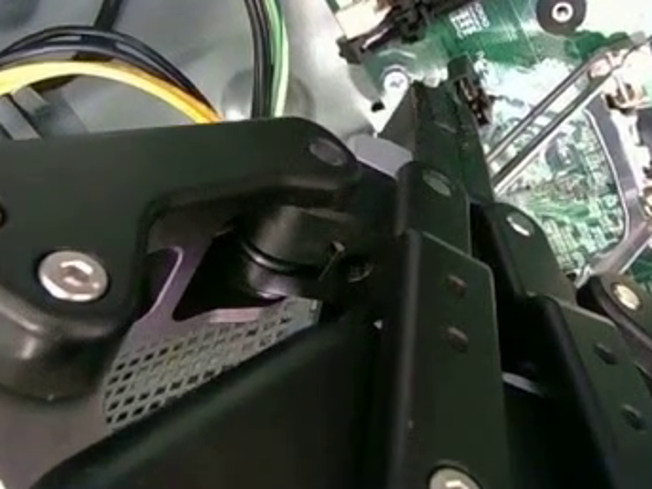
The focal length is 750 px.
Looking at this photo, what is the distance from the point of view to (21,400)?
2.91 inches

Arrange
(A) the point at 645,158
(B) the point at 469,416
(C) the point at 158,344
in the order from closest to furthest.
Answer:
(B) the point at 469,416, (C) the point at 158,344, (A) the point at 645,158

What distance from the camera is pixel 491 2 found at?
0.173 metres

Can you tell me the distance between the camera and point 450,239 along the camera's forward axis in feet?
0.350

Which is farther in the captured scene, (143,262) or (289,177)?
(289,177)

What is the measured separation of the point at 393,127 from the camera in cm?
15.0

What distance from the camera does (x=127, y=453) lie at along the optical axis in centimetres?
6.4

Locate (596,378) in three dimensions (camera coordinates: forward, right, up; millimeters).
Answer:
(89, 32, -16)

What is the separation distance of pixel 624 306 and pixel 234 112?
12.9 centimetres

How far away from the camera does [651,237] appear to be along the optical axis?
0.671ft

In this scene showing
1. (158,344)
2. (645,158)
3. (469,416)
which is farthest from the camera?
(645,158)

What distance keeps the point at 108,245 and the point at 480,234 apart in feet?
0.211

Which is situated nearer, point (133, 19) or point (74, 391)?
point (74, 391)

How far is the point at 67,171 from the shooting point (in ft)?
0.283

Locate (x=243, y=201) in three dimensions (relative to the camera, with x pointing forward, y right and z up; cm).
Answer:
(10.1, -1.1, 0.6)

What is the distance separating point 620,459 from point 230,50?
15.4 centimetres

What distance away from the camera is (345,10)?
0.161m

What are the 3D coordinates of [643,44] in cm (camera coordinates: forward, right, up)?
(17.3, 7.7, 4.8)

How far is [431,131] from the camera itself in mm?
140

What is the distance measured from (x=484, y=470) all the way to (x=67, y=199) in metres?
0.051

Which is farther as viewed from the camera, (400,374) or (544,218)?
(544,218)

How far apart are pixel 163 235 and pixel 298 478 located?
37mm

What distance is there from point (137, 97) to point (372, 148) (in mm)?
107
